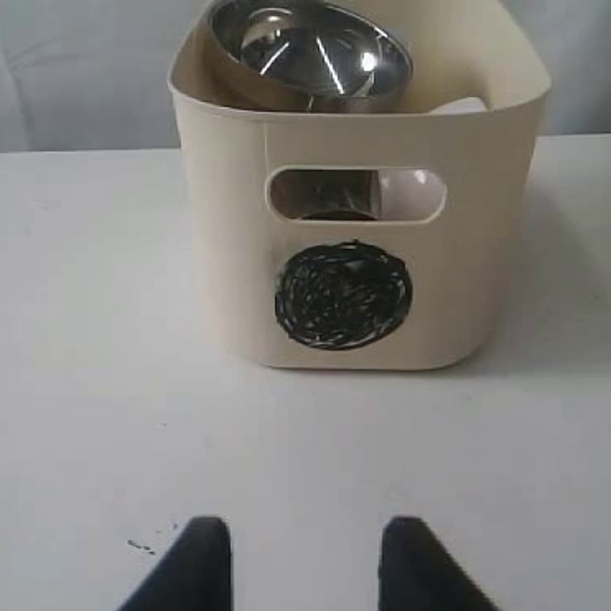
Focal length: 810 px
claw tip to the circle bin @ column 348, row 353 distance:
11 inches
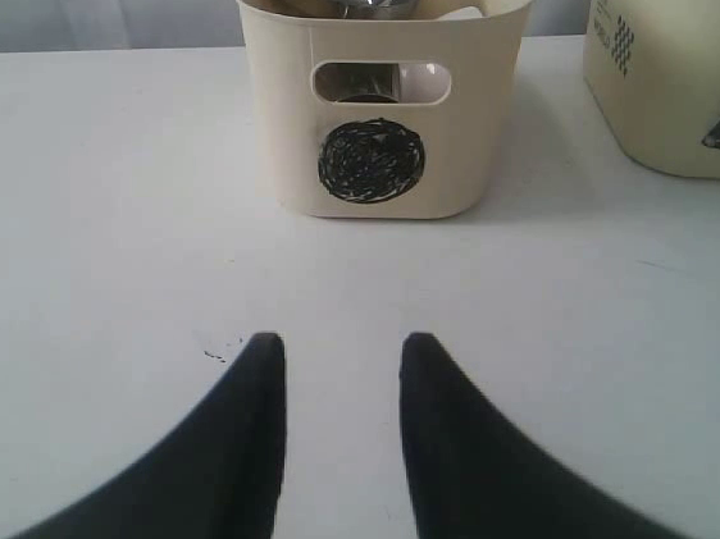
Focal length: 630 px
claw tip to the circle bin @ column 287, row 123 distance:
10 inches
